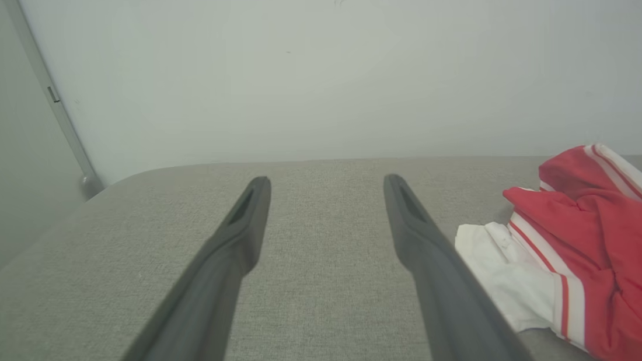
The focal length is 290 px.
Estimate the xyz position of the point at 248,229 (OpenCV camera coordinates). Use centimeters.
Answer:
(-2.0, 1.4, 8.3)

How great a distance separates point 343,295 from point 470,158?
1.106ft

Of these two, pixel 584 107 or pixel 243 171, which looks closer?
pixel 243 171

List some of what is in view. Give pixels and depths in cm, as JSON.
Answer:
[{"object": "vertical strip", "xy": [50, 96], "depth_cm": 63.8}]

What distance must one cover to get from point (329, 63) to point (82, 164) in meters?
0.66

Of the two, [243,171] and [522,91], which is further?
[522,91]

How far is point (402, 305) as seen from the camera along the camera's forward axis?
0.23 m

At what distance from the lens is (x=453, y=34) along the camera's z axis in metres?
0.53

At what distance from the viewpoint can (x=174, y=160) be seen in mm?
718

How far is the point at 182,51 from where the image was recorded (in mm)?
588

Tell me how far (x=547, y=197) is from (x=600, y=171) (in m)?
0.05

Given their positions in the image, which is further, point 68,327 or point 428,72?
point 428,72

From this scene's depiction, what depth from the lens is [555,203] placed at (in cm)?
24.9

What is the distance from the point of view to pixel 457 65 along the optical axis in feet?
1.83

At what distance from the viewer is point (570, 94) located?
0.56m

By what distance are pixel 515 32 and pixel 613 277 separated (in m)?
0.53

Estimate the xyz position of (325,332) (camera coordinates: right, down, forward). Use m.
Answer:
(0.004, 0.116, 0.223)

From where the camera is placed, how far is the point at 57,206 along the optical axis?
0.67 m
